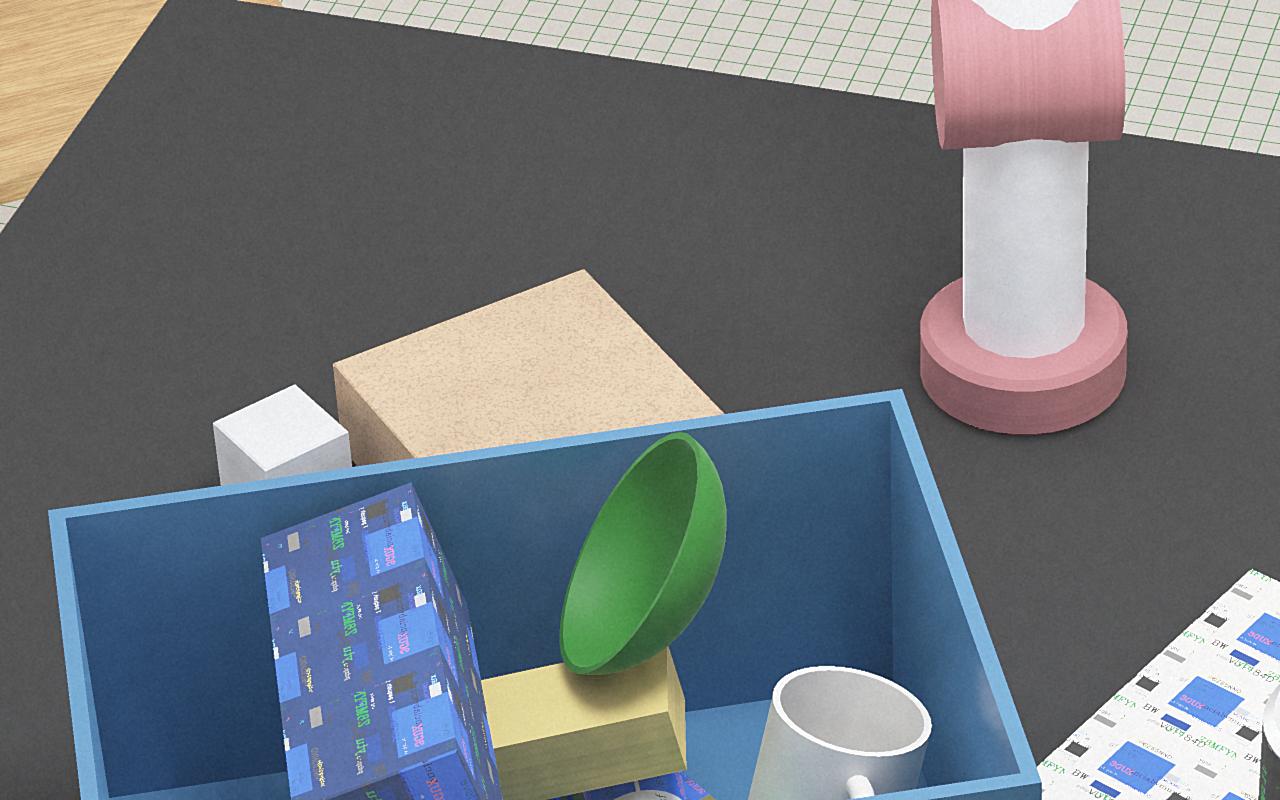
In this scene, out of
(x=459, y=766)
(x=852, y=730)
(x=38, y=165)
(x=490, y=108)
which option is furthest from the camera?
(x=38, y=165)

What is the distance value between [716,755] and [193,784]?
240 millimetres

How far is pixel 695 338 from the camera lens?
2355mm

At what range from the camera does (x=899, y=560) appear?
207.2 centimetres

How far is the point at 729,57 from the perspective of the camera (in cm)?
423.2

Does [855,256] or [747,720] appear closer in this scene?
[747,720]

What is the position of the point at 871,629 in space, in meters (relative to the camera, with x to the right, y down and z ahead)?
(0.107, 0.106, 2.117)

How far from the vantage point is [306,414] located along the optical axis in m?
2.242

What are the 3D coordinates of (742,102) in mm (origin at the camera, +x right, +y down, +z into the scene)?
(56, -163, 2518)

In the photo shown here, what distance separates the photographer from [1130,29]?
4.240 metres

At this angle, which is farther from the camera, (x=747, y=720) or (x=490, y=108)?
(x=490, y=108)

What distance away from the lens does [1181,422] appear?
228.5 cm

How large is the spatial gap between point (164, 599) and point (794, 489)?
28.5 centimetres

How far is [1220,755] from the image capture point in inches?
81.39

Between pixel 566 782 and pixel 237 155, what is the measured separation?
643 mm

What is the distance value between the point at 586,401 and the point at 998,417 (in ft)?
0.682

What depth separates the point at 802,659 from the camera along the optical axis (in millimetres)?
2121
